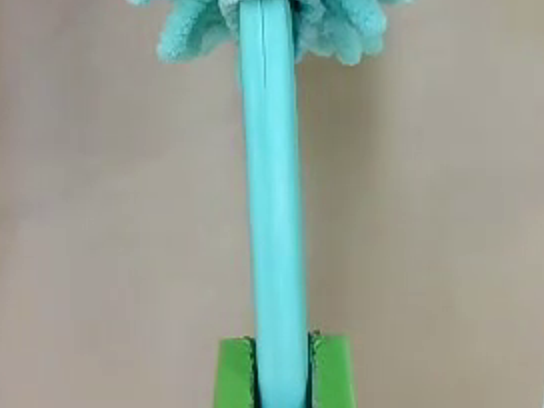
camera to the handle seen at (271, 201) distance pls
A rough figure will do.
13 centimetres
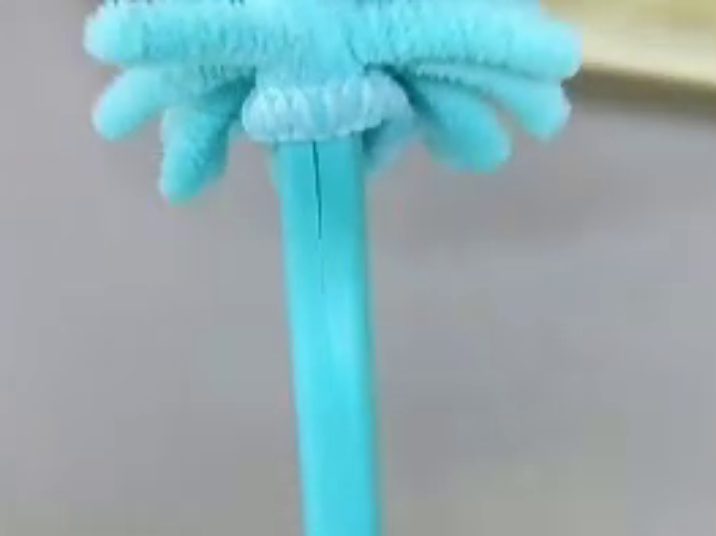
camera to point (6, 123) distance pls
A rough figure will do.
53 centimetres
